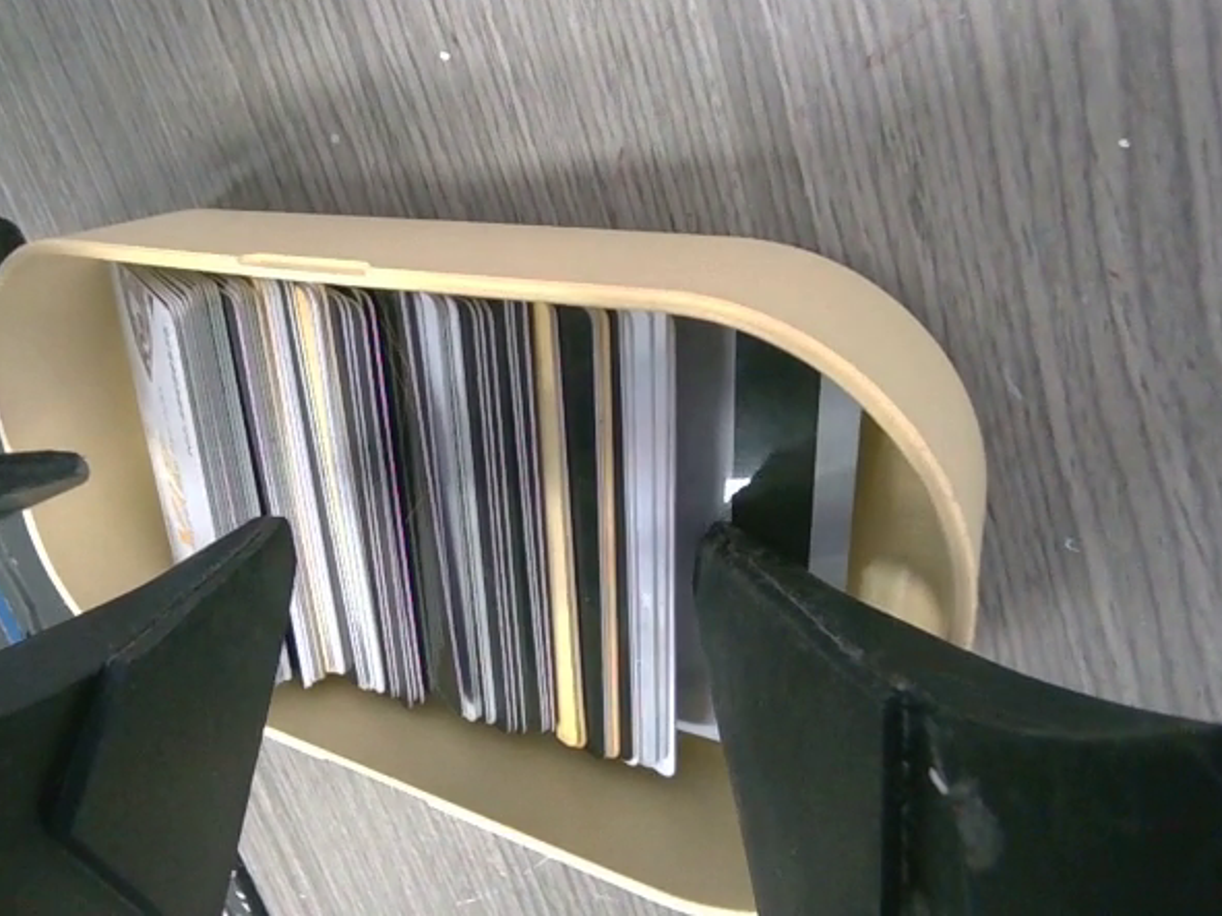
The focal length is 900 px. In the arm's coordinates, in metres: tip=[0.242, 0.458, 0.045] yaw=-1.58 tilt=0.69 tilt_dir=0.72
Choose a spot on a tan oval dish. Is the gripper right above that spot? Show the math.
Tan oval dish: pixel (629, 823)
Spot straight below the gripper: (492, 536)
Error right in the picture: about 0.028 m
Error up in the picture: about -0.048 m
Picture right, in the arm's axes = (cos(yaw), sin(yaw)) = (cos(-1.58), sin(-1.58)) = (-0.009, -1.000)
Picture up, in the arm's axes = (-sin(yaw), cos(yaw)) = (1.000, -0.009)
Move = error right * picture right + error up * picture up = 0.028 * (-0.009, -1.000) + (-0.048) * (1.000, -0.009) = (-0.048, -0.028) m
New position = tip + move = (0.242, 0.458) + (-0.048, -0.028) = (0.194, 0.430) m
Length of the move = sqrt((-0.048)^2 + (-0.028)^2) = 0.056 m
Lined up (within 0.02 m)? 0.056 >= 0.02, so no
